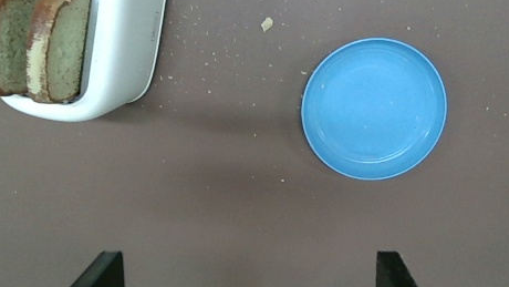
Operator: For this image, determine the depth of the brown-crusted bread slice at (x=2, y=9). Give it in cm.
Robot: 36.4 centimeters.
Operator: How much should the hand move in the plane normal to the approach direction to point right at the brown-crusted bread slice at (x=2, y=9)? Give it in cm.
Robot: 22.6 centimeters left and 12.0 centimeters up.
